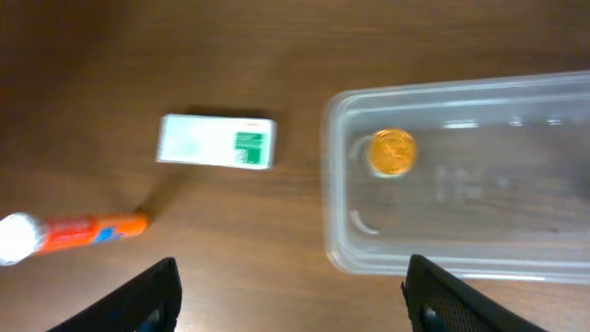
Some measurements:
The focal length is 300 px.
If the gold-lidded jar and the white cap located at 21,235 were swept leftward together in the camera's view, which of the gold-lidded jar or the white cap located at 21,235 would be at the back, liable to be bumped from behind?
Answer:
the gold-lidded jar
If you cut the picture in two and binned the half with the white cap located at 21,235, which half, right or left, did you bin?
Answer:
left
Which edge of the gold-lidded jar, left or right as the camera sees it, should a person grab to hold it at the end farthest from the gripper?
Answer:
right
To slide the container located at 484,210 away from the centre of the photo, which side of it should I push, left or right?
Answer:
left
